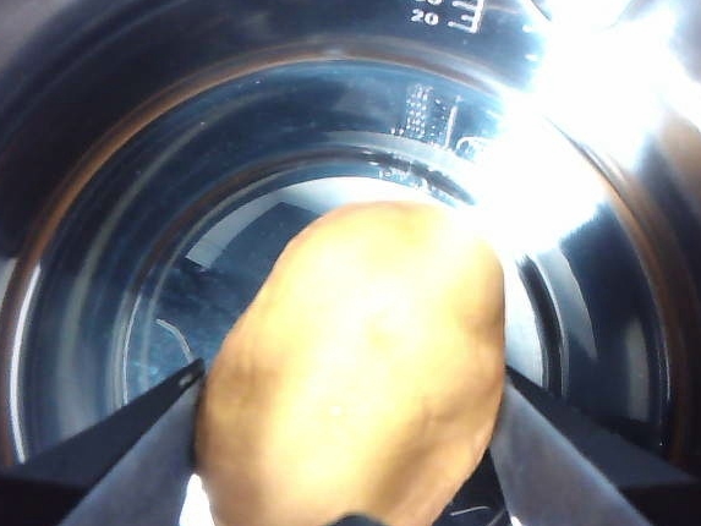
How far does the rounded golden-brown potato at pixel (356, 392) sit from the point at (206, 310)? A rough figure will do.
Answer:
107 mm
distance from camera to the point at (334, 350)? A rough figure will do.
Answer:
93 mm
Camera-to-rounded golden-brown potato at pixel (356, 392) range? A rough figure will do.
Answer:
90 mm
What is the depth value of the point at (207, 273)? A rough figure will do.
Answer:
184 mm
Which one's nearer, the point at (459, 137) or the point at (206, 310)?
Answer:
The point at (459, 137)
